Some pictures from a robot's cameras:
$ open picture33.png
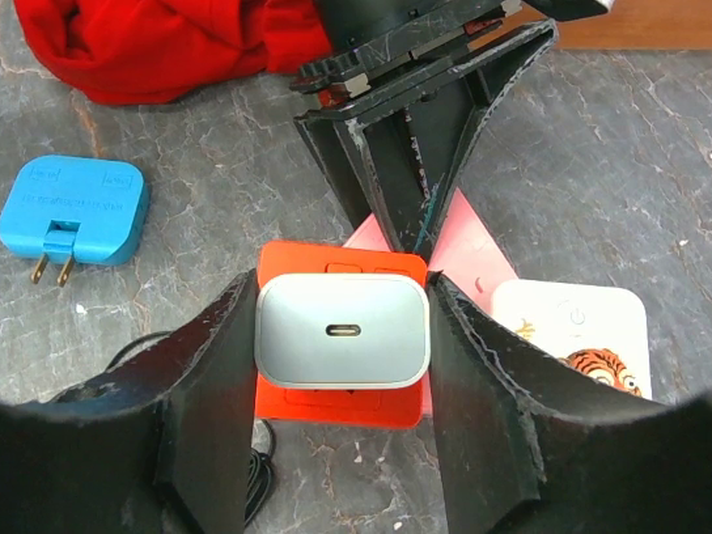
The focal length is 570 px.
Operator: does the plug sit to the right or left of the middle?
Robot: left
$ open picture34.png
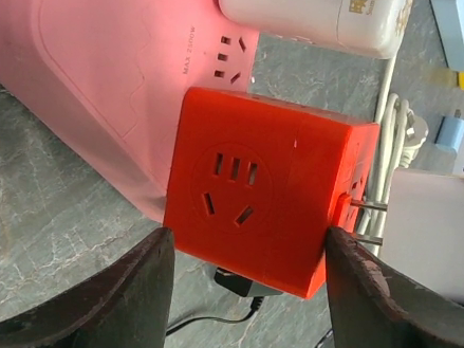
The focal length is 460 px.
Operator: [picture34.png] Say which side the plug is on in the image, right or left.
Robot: right
